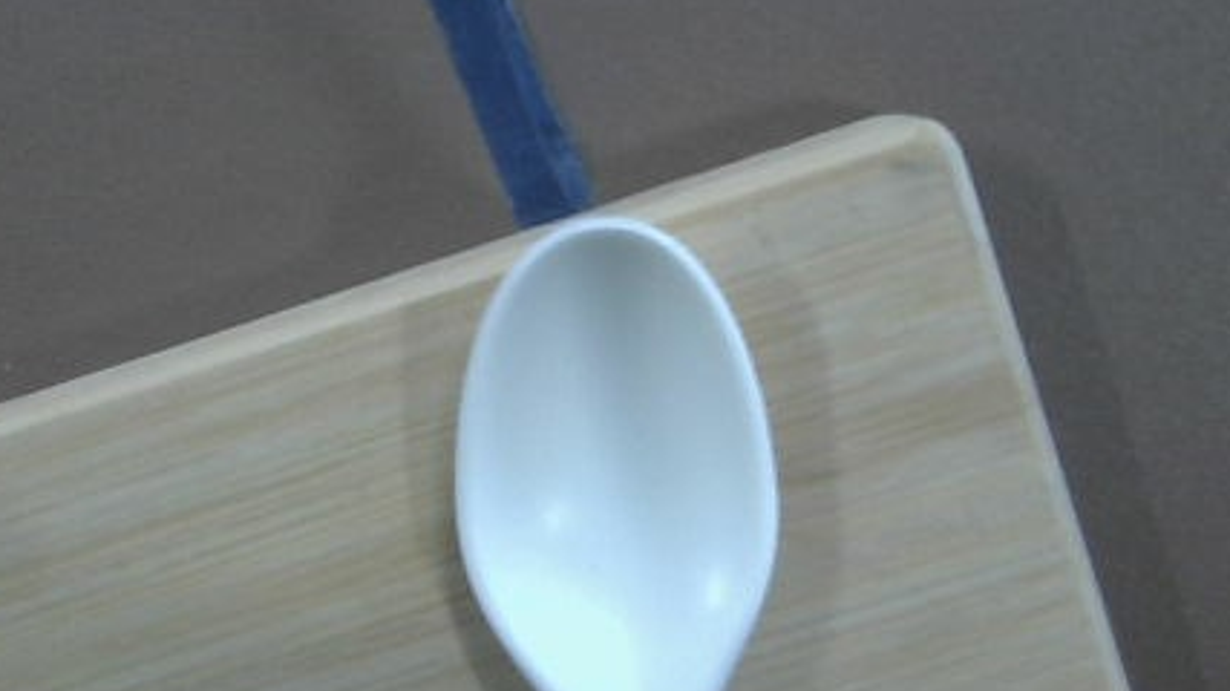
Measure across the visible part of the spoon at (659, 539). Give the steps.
Physical size ≈ 3.2 cm
Edges: (462, 539), (773, 539)
Apparent size = 773 − 462 = 311 px
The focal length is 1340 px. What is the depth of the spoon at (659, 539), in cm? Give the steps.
Depth = focal length × physical size ÷ apparent size = 1340 × 3.2 ÷ 311 = 13.8 cm
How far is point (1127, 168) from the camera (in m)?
0.161
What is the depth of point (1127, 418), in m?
0.162
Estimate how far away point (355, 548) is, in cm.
14.6
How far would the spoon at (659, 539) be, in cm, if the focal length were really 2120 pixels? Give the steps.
Depth = focal length × physical size ÷ apparent size = 2120 × 3.2 ÷ 311 = 21.8 cm
